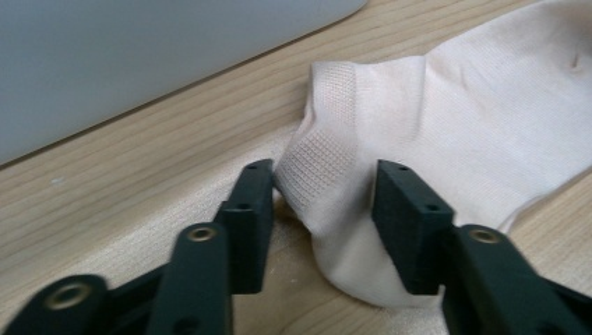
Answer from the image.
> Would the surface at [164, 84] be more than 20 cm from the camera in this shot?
No.
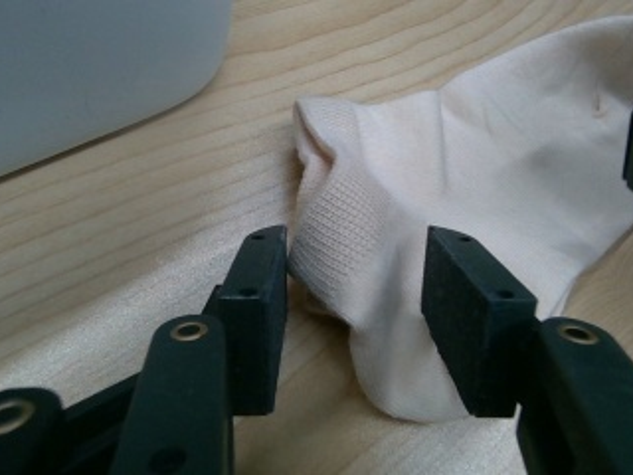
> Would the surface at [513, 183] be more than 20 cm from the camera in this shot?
No.
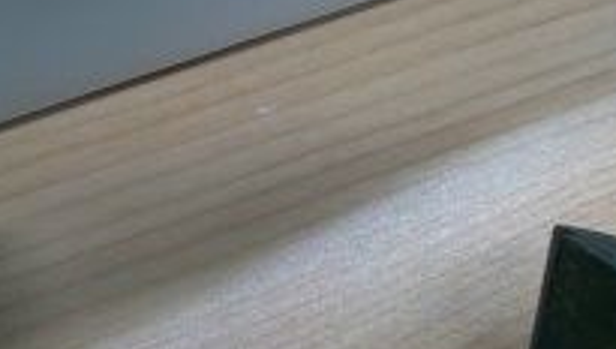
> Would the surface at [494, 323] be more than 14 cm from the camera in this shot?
No.
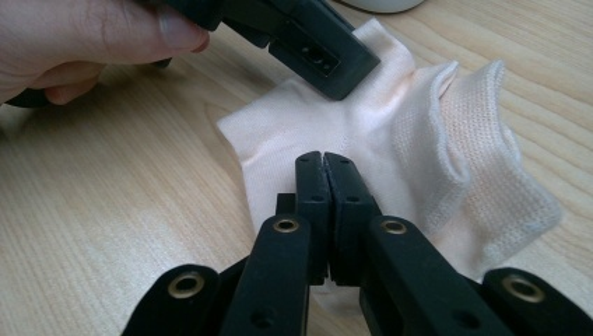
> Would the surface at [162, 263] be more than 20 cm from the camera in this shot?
No.
